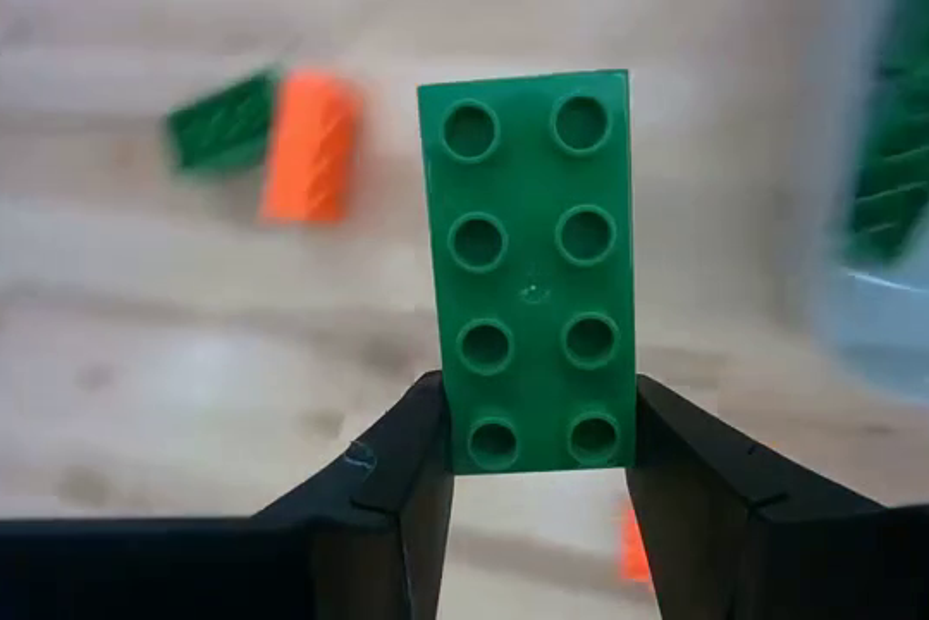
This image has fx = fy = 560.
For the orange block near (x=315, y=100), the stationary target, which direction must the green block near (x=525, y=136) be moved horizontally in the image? Left
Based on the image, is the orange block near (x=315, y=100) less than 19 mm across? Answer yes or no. No
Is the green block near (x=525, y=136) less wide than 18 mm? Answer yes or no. No
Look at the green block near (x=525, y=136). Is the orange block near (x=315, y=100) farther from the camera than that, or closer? Farther
